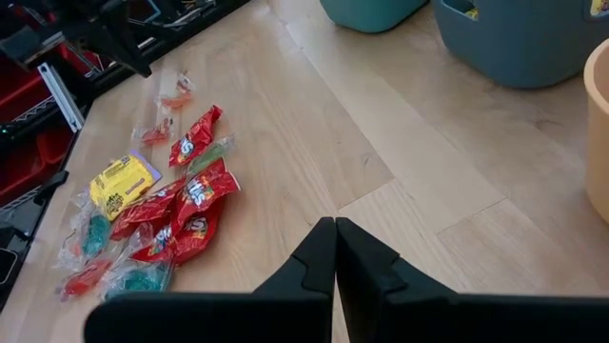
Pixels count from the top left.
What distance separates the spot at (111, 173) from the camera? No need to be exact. approx. 0.37 metres
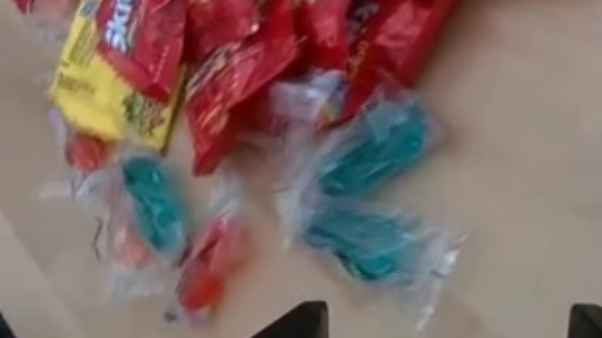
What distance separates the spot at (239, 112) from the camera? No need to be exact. approx. 0.26 metres
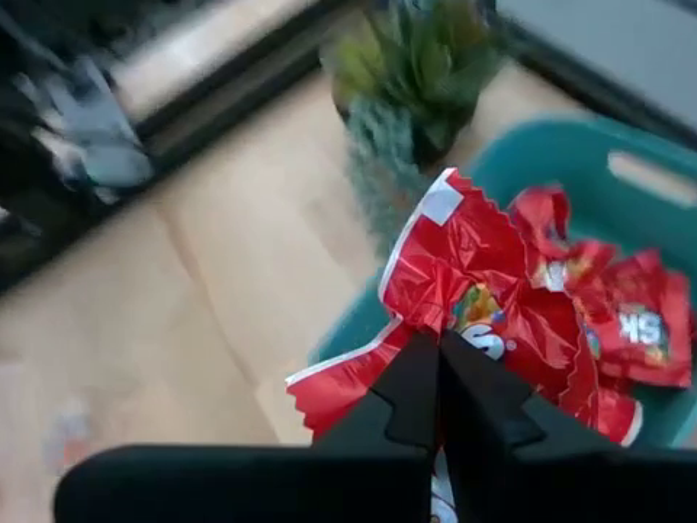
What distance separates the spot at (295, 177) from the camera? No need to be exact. approx. 0.38 metres
